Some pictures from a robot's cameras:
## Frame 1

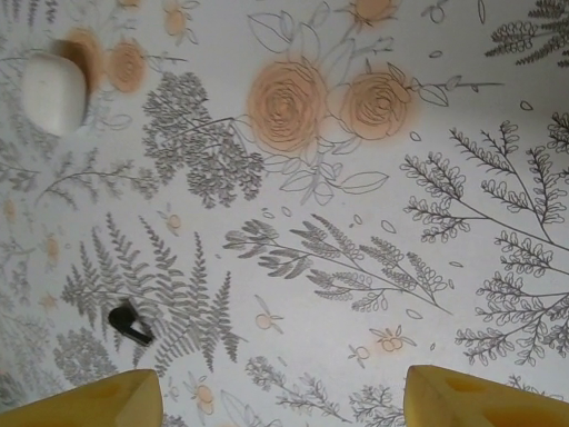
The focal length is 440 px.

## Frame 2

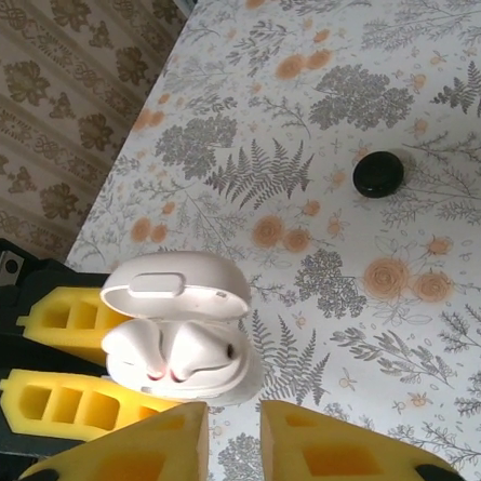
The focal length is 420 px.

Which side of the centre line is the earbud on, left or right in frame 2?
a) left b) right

a)

